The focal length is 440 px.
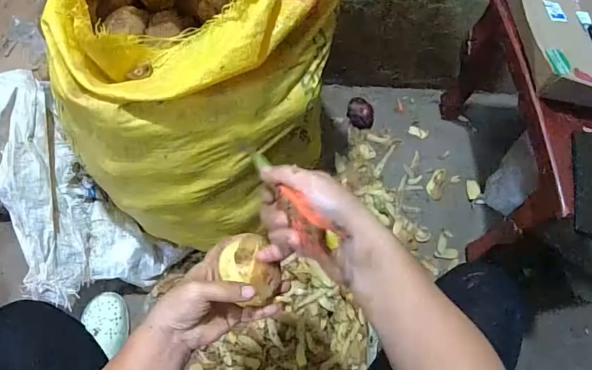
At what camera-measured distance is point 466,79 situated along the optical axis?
98.8 cm

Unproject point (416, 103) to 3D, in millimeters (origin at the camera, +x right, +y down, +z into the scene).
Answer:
(304, -200, 1058)

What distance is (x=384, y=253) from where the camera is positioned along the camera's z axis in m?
0.364

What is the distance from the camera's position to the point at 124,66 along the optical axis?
0.543 meters

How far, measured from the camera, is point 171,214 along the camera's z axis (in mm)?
666

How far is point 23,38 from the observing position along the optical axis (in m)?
0.915

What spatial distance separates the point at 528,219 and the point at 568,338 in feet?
1.350

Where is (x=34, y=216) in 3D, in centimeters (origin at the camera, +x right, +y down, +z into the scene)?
(-44.2, 5.0, 65.4)

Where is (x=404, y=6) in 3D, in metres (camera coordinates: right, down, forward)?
(0.226, -0.351, 0.811)

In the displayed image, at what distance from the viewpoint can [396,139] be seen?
102.0 centimetres

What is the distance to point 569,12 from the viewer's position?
65.8 centimetres

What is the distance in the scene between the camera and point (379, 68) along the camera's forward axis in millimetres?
1041

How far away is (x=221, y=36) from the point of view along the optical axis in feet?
1.657

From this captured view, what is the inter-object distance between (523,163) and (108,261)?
35.78 inches
